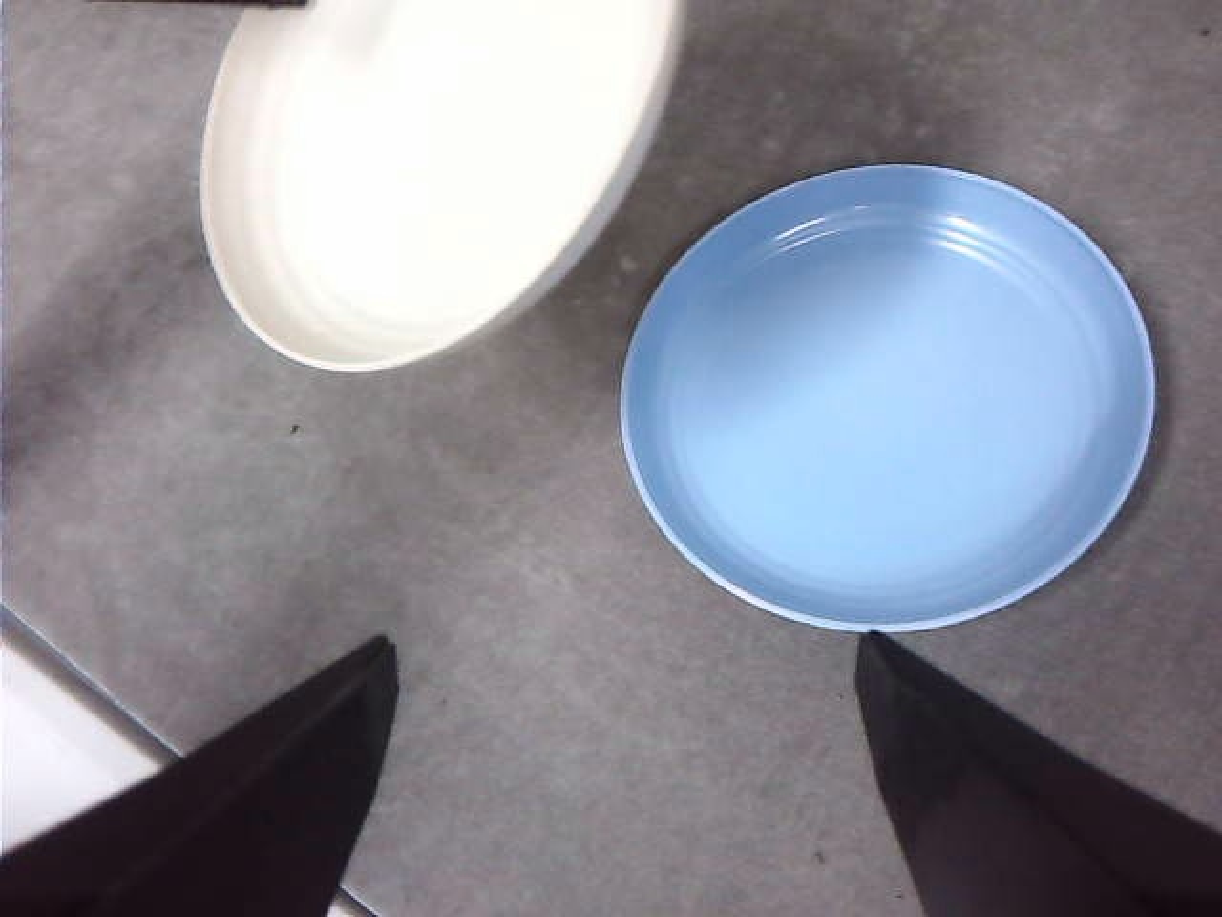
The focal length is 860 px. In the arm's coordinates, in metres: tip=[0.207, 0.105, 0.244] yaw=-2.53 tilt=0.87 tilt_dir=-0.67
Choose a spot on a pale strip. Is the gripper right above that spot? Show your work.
Pale strip: pixel (58, 767)
Where the gripper would land: (818, 795)
Offset right in the picture: about -0.348 m
Offset up in the picture: about 0.017 m
Picture right, in the arm's axes = (cos(yaw), sin(yaw)) = (cos(-2.53), sin(-2.53)) = (-0.819, -0.574)
Picture up, in the arm's axes = (-sin(yaw), cos(yaw)) = (0.574, -0.819)
Move = offset right * picture right + offset up * picture up = -0.348 * (-0.819, -0.574) + 0.017 * (0.574, -0.819) = (0.295, 0.186) m
Target = tip + move = (0.207, 0.105) + (0.295, 0.186) = (0.502, 0.291) m
Length of the move = sqrt(0.295^2 + 0.186^2) = 0.349 m
Lined up (within 0.02 m)? 0.349 >= 0.02, so no
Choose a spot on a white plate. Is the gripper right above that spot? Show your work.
White plate: pixel (430, 161)
Where the gripper would land: (818, 795)
Offset right in the picture: about -0.107 m
Offset up in the picture: about 0.211 m
Picture right, in the arm's axes = (cos(yaw), sin(yaw)) = (cos(-2.53), sin(-2.53)) = (-0.819, -0.574)
Picture up, in the arm's axes = (-sin(yaw), cos(yaw)) = (0.574, -0.819)
Move = offset right * picture right + offset up * picture up = -0.107 * (-0.819, -0.574) + 0.211 * (0.574, -0.819) = (0.209, -0.111) m
Target = tip + move = (0.207, 0.105) + (0.209, -0.111) = (0.416, -0.006) m
Length of the move = sqrt(0.209^2 + (-0.111)^2) = 0.237 m
Lined up (within 0.02 m)? 0.237 >= 0.02, so no
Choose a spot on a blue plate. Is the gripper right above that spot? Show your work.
Blue plate: pixel (888, 392)
Where the gripper would land: (818, 795)
Offset right in the picture: about 0.044 m
Offset up in the picture: about 0.153 m
Picture right, in the arm's axes = (cos(yaw), sin(yaw)) = (cos(-2.53), sin(-2.53)) = (-0.819, -0.574)
Picture up, in the arm's axes = (-sin(yaw), cos(yaw)) = (0.574, -0.819)
Move = offset right * picture right + offset up * picture up = 0.044 * (-0.819, -0.574) + 0.153 * (0.574, -0.819) = (0.052, -0.151) m
Target = tip + move = (0.207, 0.105) + (0.052, -0.151) = (0.259, -0.046) m
Length of the move = sqrt(0.052^2 + (-0.151)^2) = 0.160 m
Lined up (within 0.02 m)? 0.160 >= 0.02, so no
